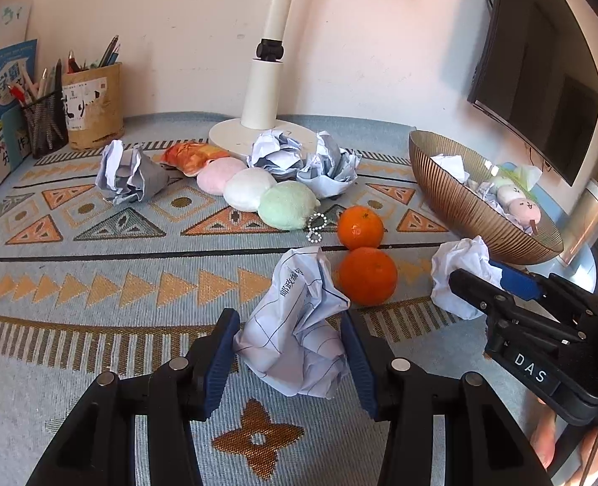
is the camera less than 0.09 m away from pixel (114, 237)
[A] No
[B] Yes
A
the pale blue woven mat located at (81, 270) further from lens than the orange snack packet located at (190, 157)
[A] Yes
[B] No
B
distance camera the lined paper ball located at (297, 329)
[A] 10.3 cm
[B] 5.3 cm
A
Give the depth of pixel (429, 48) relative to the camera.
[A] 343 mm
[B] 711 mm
A
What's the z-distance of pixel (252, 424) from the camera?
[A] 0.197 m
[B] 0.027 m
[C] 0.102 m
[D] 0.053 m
C
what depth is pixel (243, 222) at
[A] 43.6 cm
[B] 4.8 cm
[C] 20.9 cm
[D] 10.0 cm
C
